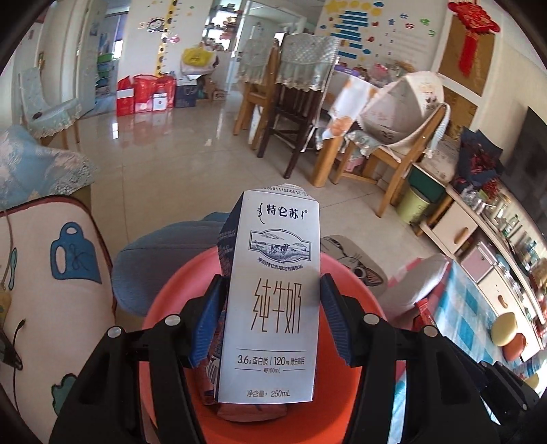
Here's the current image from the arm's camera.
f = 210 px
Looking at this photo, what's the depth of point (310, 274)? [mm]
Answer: 118
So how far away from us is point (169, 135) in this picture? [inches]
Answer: 60.3
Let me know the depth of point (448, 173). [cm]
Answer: 107.6
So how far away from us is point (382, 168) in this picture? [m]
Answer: 1.663
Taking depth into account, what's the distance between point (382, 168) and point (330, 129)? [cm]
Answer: 86.0
